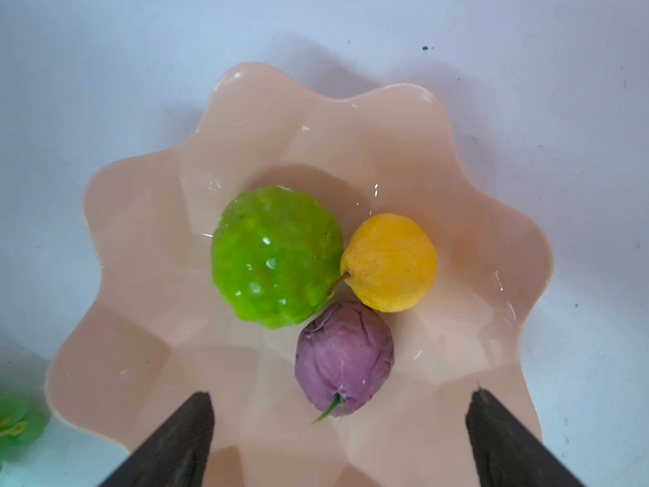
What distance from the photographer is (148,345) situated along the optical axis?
0.651ft

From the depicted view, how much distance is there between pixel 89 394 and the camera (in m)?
0.176

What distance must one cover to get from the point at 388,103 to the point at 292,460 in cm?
20.0

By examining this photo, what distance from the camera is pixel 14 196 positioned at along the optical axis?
0.809 ft

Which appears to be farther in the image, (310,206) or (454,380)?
(454,380)

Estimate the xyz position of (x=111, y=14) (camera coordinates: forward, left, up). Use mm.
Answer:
(248, 164, 166)

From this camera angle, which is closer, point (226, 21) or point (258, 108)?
point (258, 108)

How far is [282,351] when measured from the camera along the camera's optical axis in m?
0.223

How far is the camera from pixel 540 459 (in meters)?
0.067

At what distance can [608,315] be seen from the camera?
21.3 centimetres

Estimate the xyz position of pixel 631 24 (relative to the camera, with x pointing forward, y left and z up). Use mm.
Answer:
(221, -234, 156)

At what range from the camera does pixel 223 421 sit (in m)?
0.204

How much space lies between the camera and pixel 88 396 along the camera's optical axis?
0.175 meters

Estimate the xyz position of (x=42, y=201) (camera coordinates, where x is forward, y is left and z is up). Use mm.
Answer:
(245, 205, 30)

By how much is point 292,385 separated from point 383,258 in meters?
0.109

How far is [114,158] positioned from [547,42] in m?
0.335

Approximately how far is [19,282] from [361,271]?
0.821 ft

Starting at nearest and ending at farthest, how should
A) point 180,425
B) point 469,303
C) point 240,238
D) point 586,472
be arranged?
point 180,425 < point 240,238 < point 469,303 < point 586,472

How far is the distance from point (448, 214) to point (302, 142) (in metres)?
0.098

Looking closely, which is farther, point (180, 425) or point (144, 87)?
point (144, 87)

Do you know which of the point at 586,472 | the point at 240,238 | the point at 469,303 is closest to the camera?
the point at 240,238

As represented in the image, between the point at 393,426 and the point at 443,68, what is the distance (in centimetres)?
23.4

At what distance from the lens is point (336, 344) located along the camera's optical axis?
0.170m
